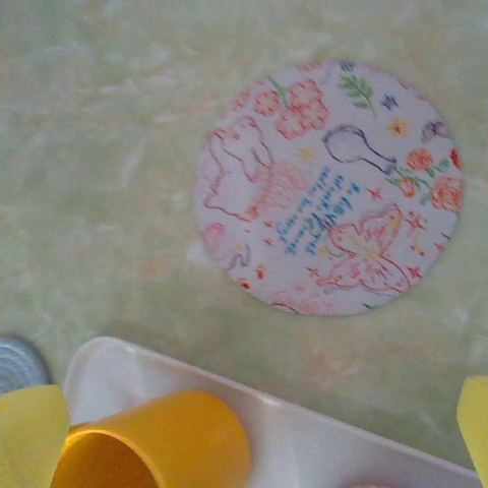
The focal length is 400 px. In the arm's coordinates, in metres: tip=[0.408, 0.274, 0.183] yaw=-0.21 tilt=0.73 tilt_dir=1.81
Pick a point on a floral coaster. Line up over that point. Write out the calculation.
Floral coaster: at (328, 198)
Spot straight below the gripper: (360, 353)
Error right in the picture: about -0.012 m
Error up in the picture: about 0.100 m
Picture right, in the arm's axes = (cos(yaw), sin(yaw)) = (cos(-0.21), sin(-0.21)) = (0.978, -0.208)
Picture up, in the arm's axes = (-sin(yaw), cos(yaw)) = (0.208, 0.978)
Move = error right * picture right + error up * picture up = -0.012 * (0.978, -0.208) + 0.100 * (0.208, 0.978) = (0.009, 0.100) m
New position = tip + move = (0.408, 0.274) + (0.009, 0.100) = (0.417, 0.374) m
Distance to move = sqrt(0.009^2 + 0.100^2) = 0.100 m
Lined up before the move (within 0.02 m)? 0.100 >= 0.02, so no
